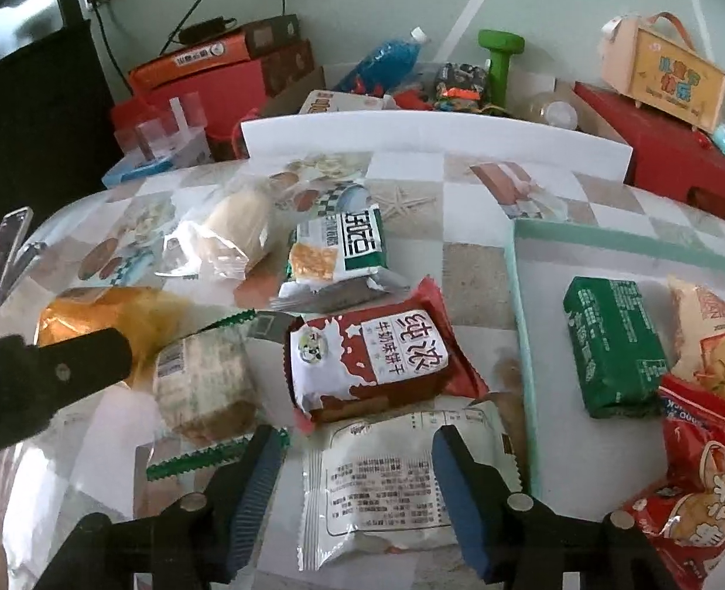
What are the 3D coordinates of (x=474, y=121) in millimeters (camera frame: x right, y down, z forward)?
(103, -164, 298)

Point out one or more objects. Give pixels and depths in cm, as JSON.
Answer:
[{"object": "checkered tablecloth", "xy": [471, 277], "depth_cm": 20.6}, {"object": "red biscuit pack", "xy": [378, 362], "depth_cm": 14.5}, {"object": "green block pack", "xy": [615, 347], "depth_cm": 13.2}]

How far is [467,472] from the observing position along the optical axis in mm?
84

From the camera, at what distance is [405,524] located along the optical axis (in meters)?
0.107

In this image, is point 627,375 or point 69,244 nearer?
point 627,375

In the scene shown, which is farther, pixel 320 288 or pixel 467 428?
pixel 320 288

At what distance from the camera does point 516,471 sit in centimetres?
12.0

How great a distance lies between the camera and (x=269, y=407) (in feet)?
0.519

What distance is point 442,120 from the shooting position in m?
0.305

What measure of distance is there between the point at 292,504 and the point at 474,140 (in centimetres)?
32.3

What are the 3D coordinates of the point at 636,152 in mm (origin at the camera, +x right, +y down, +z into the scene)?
(315, -176, 305)

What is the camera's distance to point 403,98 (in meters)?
0.444

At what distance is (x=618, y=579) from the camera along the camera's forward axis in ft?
0.133

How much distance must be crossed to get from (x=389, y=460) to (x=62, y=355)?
0.380ft

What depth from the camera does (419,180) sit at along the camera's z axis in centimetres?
27.0

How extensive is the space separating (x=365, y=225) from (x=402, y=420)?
0.114 metres

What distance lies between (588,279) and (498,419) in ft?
0.287
